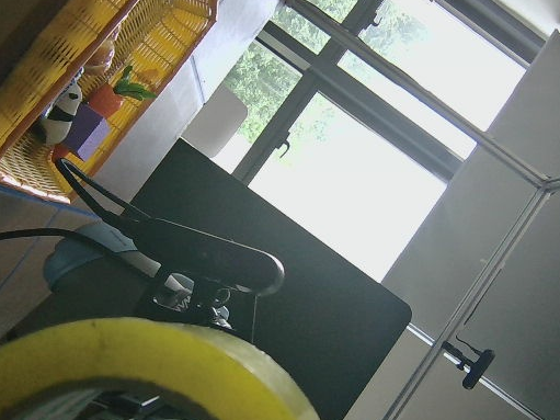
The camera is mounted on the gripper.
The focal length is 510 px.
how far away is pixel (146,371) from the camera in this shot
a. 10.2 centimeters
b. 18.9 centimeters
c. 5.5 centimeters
b. 18.9 centimeters

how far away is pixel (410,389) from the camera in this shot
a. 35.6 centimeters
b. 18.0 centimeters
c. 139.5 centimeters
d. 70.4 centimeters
c. 139.5 centimeters

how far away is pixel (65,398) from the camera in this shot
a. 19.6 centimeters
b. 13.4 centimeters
a. 19.6 centimeters

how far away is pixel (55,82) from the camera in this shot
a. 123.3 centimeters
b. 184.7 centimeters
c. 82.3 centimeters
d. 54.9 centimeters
d. 54.9 centimeters

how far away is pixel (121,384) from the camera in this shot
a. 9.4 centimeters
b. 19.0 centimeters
b. 19.0 centimeters

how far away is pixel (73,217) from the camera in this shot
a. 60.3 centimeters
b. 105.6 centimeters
b. 105.6 centimeters

